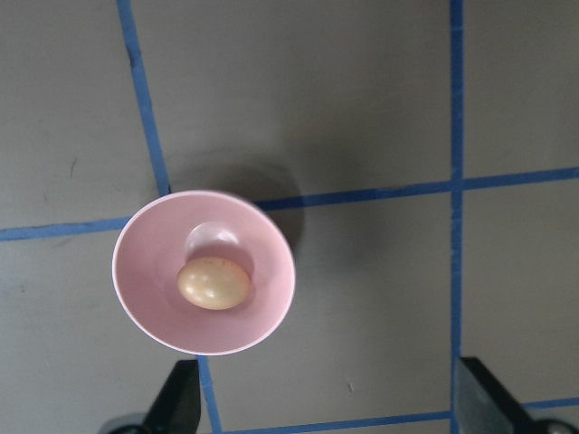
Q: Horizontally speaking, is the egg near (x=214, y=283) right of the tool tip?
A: nope
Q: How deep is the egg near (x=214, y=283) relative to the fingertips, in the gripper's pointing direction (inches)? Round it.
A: 7 inches
